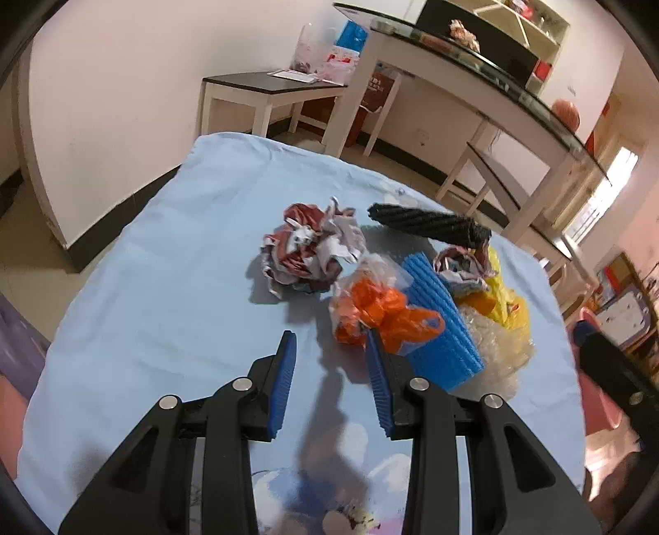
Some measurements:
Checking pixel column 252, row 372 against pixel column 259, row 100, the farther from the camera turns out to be pixel column 259, row 100.
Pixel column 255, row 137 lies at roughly ten inches from the camera.
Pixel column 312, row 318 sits six inches from the camera.
